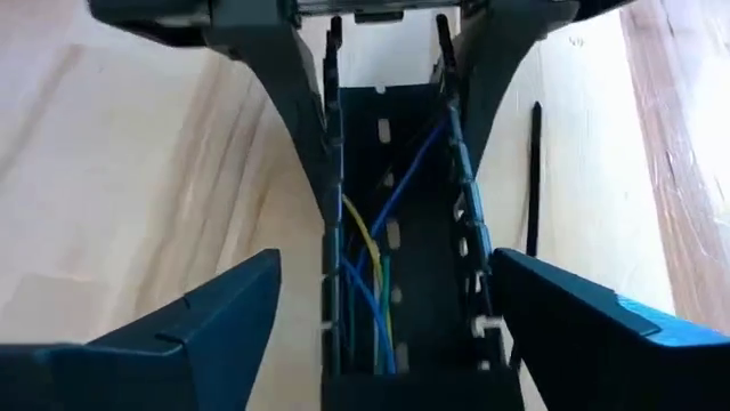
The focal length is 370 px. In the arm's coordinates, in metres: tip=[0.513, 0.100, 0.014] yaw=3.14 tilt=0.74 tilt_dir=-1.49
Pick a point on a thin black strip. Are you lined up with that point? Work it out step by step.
Thin black strip: pixel (533, 171)
Going straight down, the gripper lands at: (399, 285)
Gap right in the image: about 0.062 m
Gap up in the image: about 0.052 m
Image right, in the arm's axes = (cos(yaw), sin(yaw)) = (cos(3.14), sin(3.14)) = (-1.000, 0.002)
Image up, in the arm's axes = (-sin(yaw), cos(yaw)) = (-0.002, -1.000)
Move = gap right * image right + gap up * image up = 0.062 * (-1.000, 0.002) + 0.052 * (-0.002, -1.000) = (-0.062, -0.052) m
Target = tip + move = (0.513, 0.100) + (-0.062, -0.052) = (0.451, 0.048) m
Distance to move = sqrt((-0.062)^2 + (-0.052)^2) = 0.081 m
Lined up (within 0.02 m)? 0.081 >= 0.02, so no
